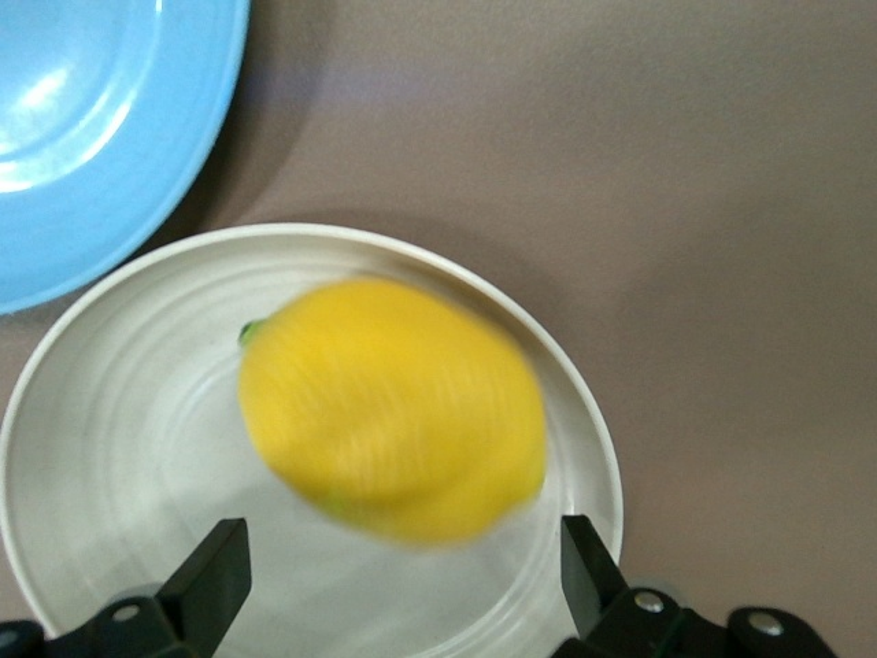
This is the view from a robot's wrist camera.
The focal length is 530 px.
**Question:** Camera-frame coordinates of the lemon (x right, y down, z forward), in centimeters?
**Answer:** (-1.4, 2.0, 14.4)

